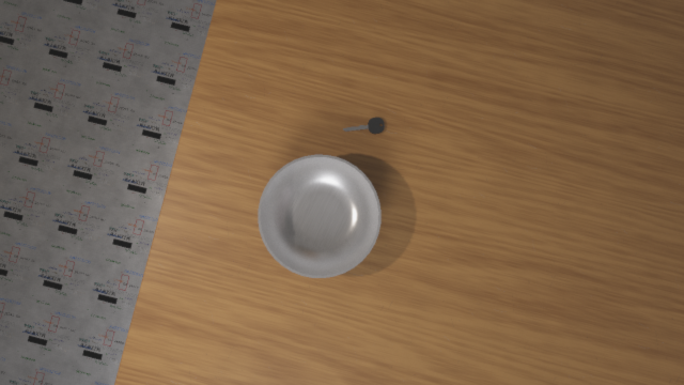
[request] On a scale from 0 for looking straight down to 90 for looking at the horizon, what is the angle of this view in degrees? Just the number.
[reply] 2
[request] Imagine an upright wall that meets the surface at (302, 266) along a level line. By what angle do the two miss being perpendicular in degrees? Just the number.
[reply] 58
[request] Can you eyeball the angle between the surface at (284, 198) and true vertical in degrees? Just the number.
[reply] 51
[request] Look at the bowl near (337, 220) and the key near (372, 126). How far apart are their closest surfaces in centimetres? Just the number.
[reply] 5.2
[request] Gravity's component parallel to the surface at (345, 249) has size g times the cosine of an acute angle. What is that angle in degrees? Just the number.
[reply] 48
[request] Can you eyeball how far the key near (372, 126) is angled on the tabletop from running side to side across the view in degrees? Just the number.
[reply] 7
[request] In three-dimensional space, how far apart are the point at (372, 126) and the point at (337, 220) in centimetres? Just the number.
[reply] 13.0
